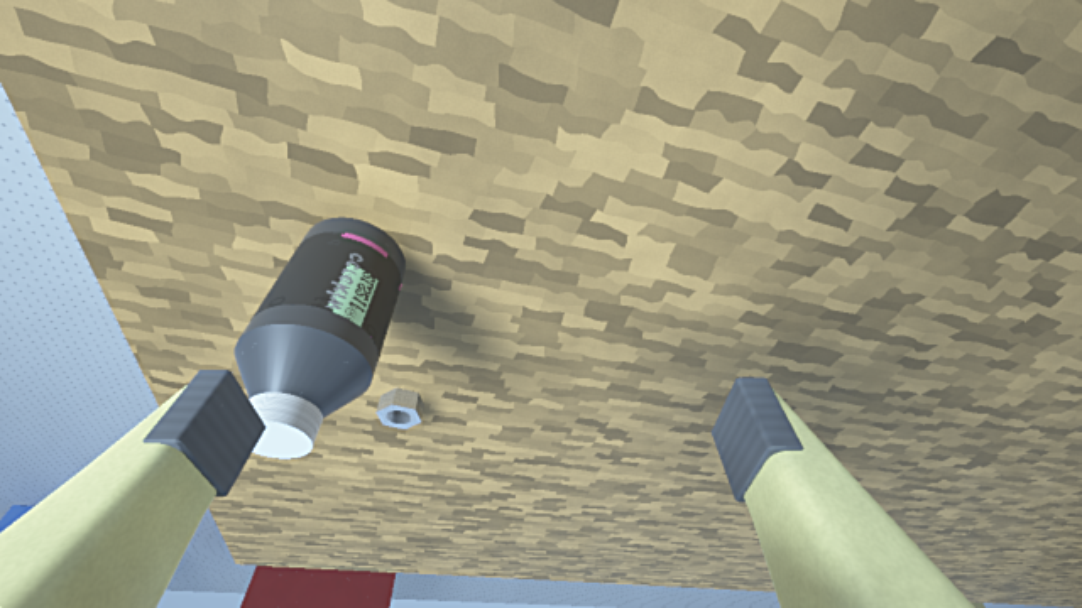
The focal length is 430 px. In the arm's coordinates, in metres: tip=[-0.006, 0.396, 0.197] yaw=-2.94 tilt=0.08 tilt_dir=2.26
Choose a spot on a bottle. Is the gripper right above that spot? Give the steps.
Bottle: at (320, 331)
Spot straight below the gripper: (505, 130)
Gap right in the picture ≈ -0.079 m
Gap up in the picture ≈ -0.054 m
Picture right, in the arm's axes = (cos(yaw), sin(yaw)) = (cos(-2.94), sin(-2.94)) = (-0.980, -0.200)
Picture up, in the arm's axes = (-sin(yaw), cos(yaw)) = (0.200, -0.980)
Move = gap right × picture right + gap up × picture up = -0.079 × (-0.980, -0.200) + (-0.054) × (0.200, -0.980) = (0.067, 0.069) m
Target = tip + move = (-0.006, 0.396) + (0.067, 0.069) = (0.061, 0.465) m
Distance to move = √(0.067² + 0.069²) = 0.096 m
Lined up (within 0.02 m)? 0.096 ≥ 0.02, so no
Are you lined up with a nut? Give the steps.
Nut: at (401, 402)
Spot straight below the gripper: (505, 130)
Gap right in the picture ≈ -0.091 m
Gap up in the picture ≈ -0.213 m
Picture right, in the arm's axes = (cos(yaw), sin(yaw)) = (cos(-2.94), sin(-2.94)) = (-0.980, -0.200)
Picture up, in the arm's axes = (-sin(yaw), cos(yaw)) = (0.200, -0.980)
Move = gap right × picture right + gap up × picture up = -0.091 × (-0.980, -0.200) + (-0.213) × (0.200, -0.980) = (0.047, 0.227) m
Target = tip + move = (-0.006, 0.396) + (0.047, 0.227) = (0.041, 0.623) m
Distance to move = √(0.047² + 0.227²) = 0.232 m
Lined up (within 0.02 m)? 0.232 ≥ 0.02, so no
